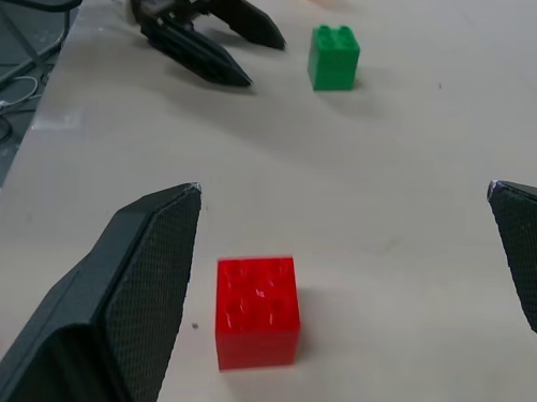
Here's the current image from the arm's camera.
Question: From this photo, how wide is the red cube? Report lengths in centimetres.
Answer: 3.1

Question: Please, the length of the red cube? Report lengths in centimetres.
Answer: 4.4

